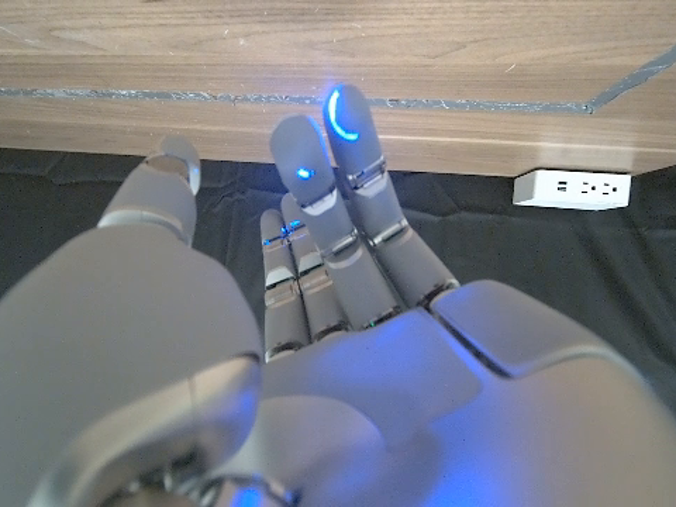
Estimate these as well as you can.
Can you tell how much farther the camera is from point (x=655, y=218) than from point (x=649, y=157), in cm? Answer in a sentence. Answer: Point (x=655, y=218) is farther by 9.6 cm.
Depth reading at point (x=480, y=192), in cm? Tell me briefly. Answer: Depth: 58.1 cm.
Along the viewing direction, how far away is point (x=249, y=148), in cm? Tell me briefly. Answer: About 51.4 cm from the camera.
